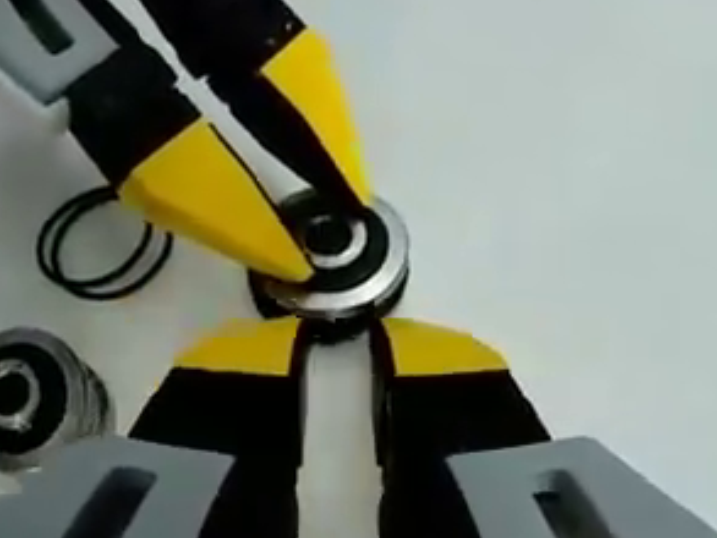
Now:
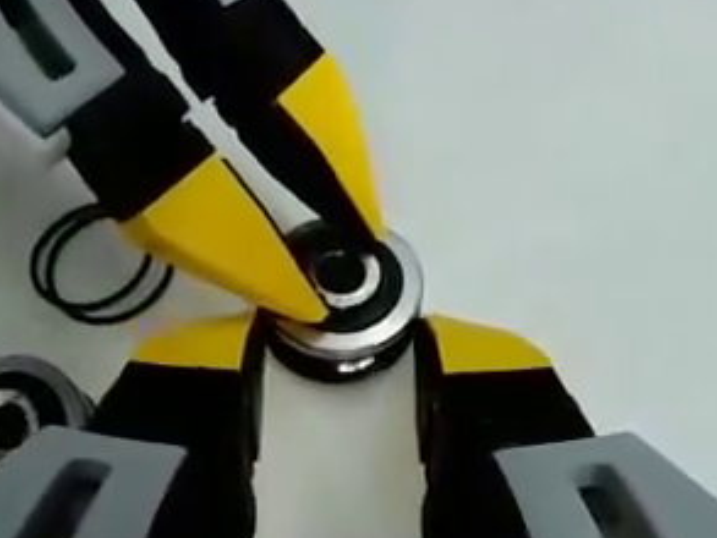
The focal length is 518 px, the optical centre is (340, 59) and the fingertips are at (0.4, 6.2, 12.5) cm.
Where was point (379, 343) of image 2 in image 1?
[364, 304]
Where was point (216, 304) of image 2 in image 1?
[216, 274]
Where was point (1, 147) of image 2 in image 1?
[9, 138]
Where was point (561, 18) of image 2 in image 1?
out of view
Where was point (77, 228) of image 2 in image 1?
[81, 211]
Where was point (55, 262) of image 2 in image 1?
[60, 243]
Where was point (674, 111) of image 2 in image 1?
[665, 83]
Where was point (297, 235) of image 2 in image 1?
[288, 205]
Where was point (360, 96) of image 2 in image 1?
[346, 74]
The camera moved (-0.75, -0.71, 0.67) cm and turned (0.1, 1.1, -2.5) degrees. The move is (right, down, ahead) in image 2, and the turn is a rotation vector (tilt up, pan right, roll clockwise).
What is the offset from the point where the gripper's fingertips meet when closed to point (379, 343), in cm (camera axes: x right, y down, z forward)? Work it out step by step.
Match in image 1: (364, 304)
Lens distortion: too large to triangulate
Estimated depth ≈ 10.8 cm
Right of the camera ≈ 0.9 cm
Down from the camera ≈ 6.7 cm
From the fingertips = (right, down, depth) - fingertips = (0.9, 6.7, 10.8) - (0.4, 6.2, 12.5) = (0.5, 0.5, -1.7) cm
Between the fingers? yes
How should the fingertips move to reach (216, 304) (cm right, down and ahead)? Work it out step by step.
Match in image 1: (216, 274)
Lens distortion: too large to triangulate
Estimated depth ≈ 13.2 cm
Right of the camera ≈ -3.5 cm
Down from the camera ≈ 6.9 cm
From the fingertips = (right, down, depth) - fingertips = (-3.5, 6.9, 13.2) - (0.4, 6.2, 12.5) = (-3.9, 0.7, 0.7) cm
Between the fingers? maybe
